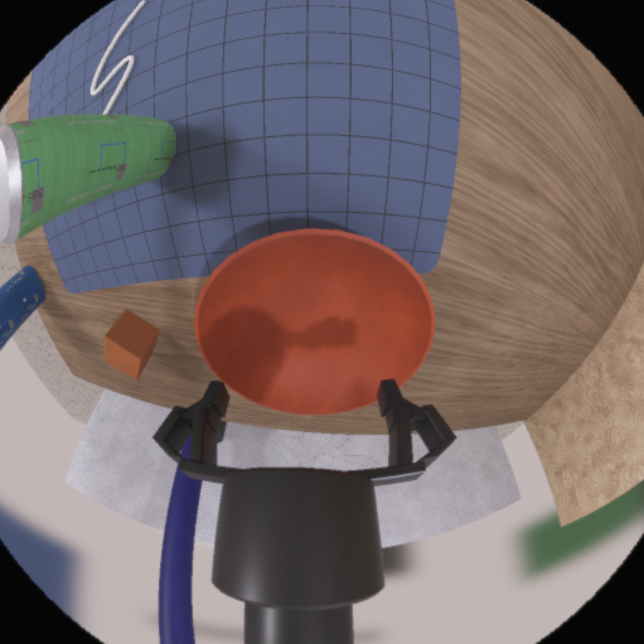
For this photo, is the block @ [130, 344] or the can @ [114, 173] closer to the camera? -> the can
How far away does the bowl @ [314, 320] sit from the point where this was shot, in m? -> 0.222 meters
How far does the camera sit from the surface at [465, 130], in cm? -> 11.8 centimeters
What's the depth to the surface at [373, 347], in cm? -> 23.3 centimeters
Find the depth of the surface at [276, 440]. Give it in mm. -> 473 millimeters
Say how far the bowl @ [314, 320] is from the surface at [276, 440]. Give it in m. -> 0.373 meters
